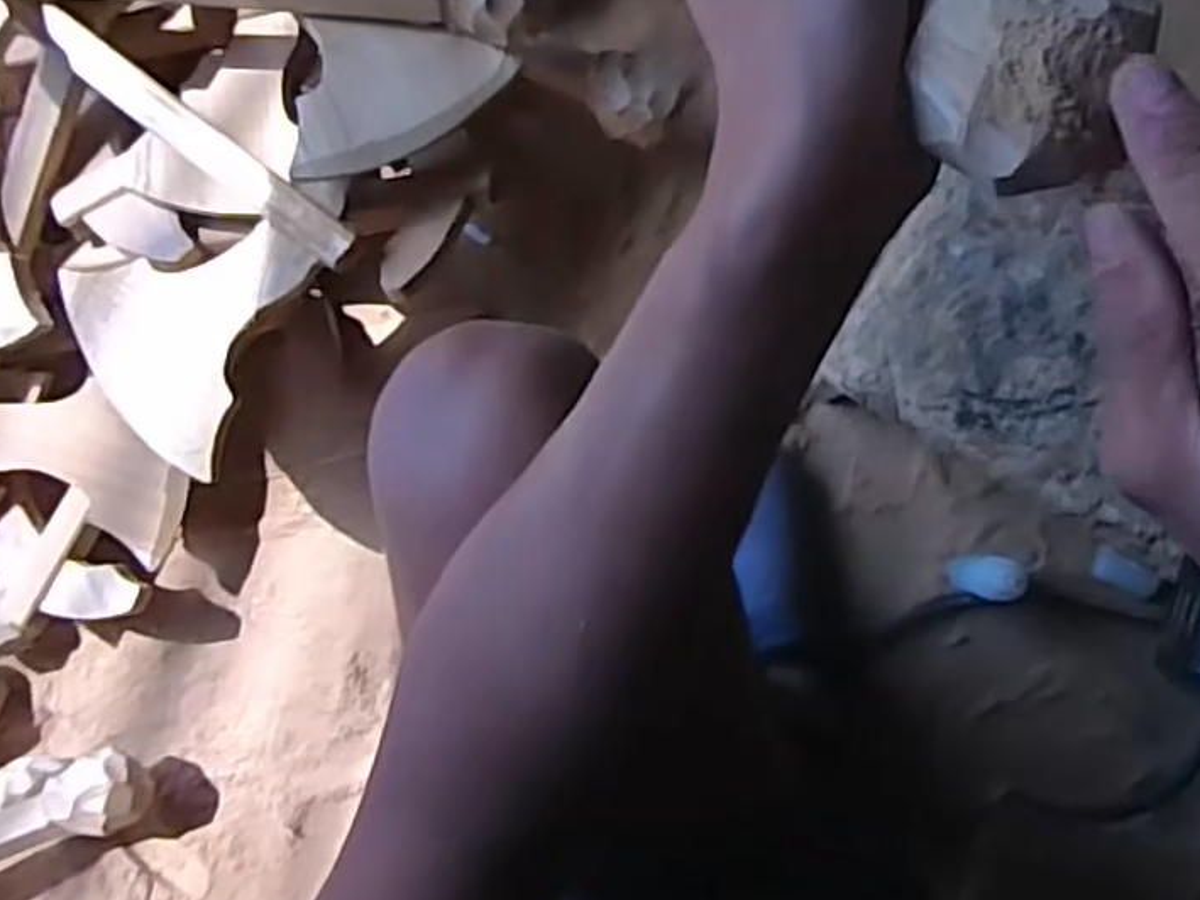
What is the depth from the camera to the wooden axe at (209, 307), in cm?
67.8
